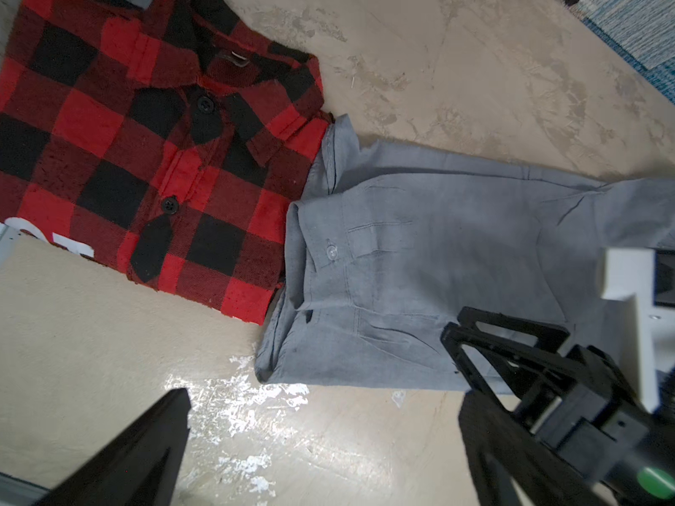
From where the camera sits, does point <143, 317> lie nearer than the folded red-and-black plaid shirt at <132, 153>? no
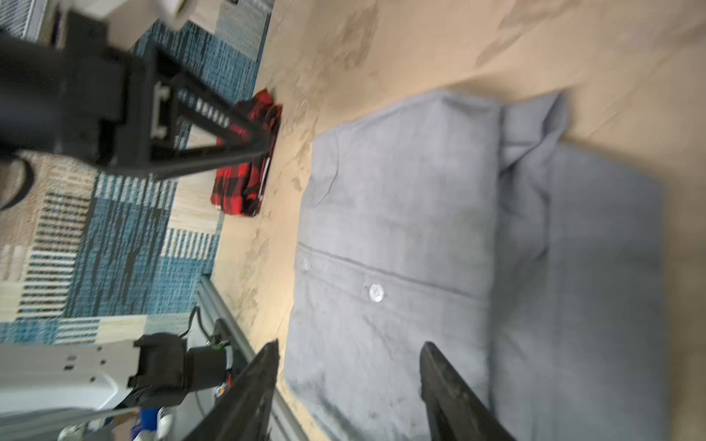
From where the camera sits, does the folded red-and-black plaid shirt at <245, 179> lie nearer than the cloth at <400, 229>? no
